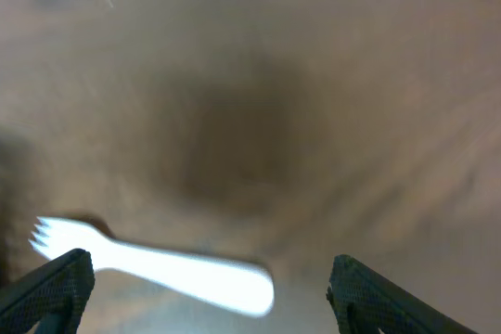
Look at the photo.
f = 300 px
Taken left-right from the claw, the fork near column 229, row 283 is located 1.2 cm to the right.
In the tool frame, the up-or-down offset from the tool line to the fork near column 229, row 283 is 7.1 cm down.
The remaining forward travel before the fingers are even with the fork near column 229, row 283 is 6.5 cm.
